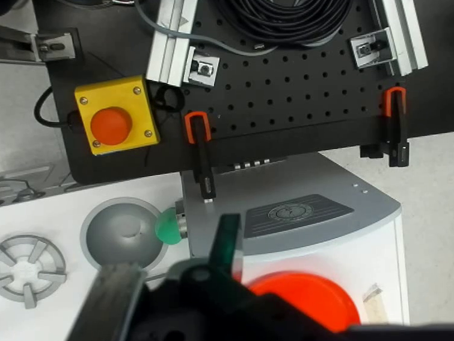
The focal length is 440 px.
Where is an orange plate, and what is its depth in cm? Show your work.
Pixel: (309, 291)
Endpoints: (268, 275), (359, 319)
Size in the image = √((359 - 268)² + (319 - 275)²) = 101 px
Actual size ≈ 12.6 cm
Distance = focal length · actual size / size in the image = 440 · 12.6 / 101 = 54.9 cm
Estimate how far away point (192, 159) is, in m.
0.57
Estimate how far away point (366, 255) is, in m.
0.53
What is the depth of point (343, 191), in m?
0.59
